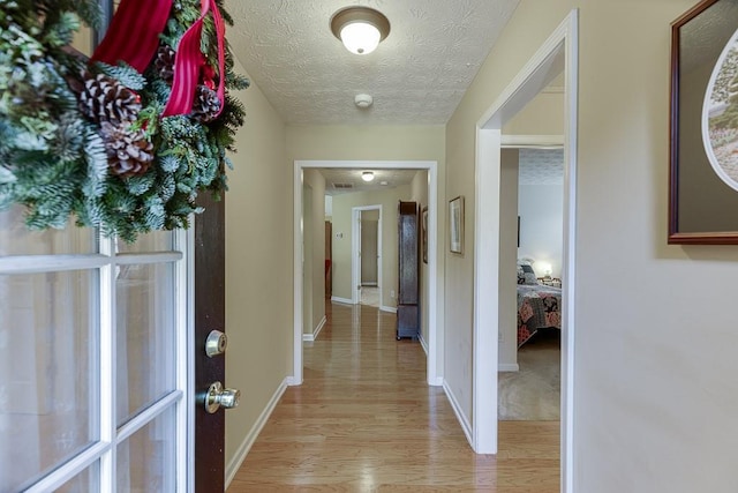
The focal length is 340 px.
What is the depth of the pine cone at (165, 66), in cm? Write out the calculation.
Edge pixels: (168, 45), (166, 82)
Physical size ≈ 5.3 cm
Apparent size = √((168 − 166)² + (82 − 45)²) = 37 px
Depth = focal length × physical size / apparent size = 340 × 5.3 / 37 = 48.7 cm
